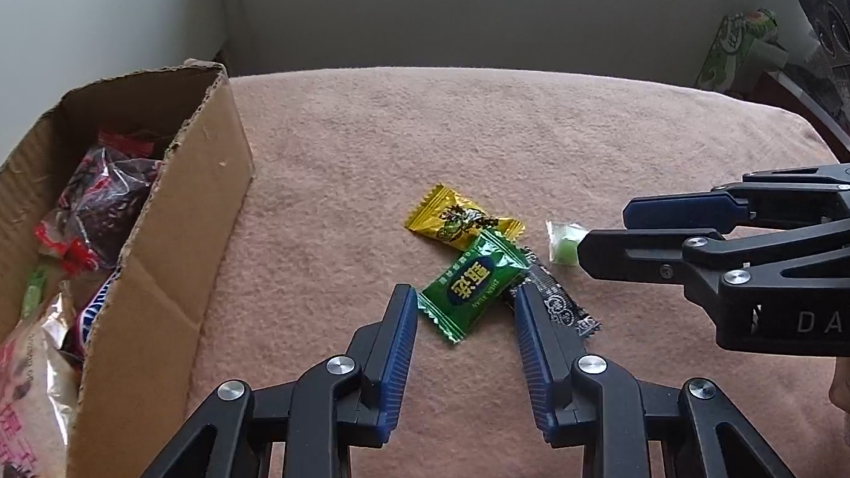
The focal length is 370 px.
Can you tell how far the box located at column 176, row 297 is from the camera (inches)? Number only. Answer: 4
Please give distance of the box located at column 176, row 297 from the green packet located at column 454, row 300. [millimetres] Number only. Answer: 108
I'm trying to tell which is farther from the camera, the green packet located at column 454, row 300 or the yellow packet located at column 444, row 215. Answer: yellow packet
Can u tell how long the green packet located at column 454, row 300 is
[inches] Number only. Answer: 2
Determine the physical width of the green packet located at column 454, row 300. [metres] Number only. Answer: 0.02
